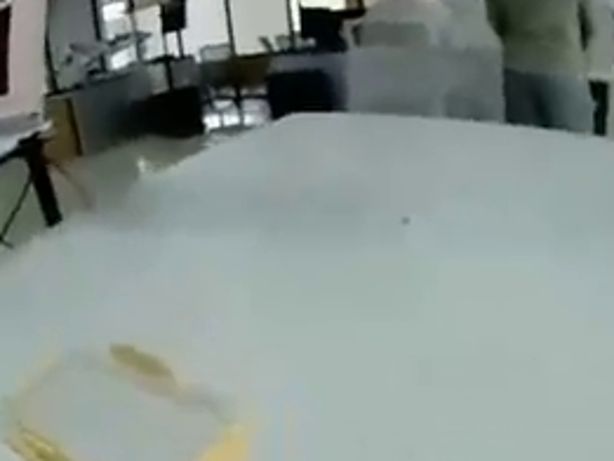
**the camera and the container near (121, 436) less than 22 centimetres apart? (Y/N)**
N.

